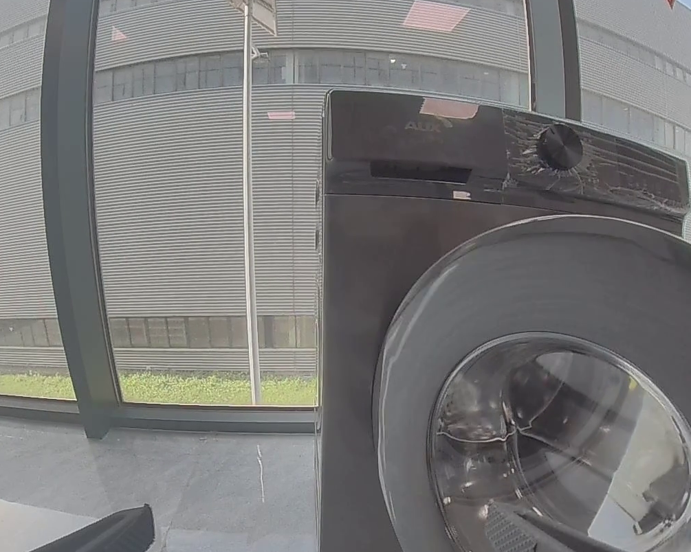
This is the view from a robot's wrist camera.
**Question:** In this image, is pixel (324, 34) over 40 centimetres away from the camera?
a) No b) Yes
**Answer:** b

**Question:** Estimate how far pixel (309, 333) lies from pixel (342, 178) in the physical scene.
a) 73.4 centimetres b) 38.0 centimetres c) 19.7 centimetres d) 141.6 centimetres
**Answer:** a

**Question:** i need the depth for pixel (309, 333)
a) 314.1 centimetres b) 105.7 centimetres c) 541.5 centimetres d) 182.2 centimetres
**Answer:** b

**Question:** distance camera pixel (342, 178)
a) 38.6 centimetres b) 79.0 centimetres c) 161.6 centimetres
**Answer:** a

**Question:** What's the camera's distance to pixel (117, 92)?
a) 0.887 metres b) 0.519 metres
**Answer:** a

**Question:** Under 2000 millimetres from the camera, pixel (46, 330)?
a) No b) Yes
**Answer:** b

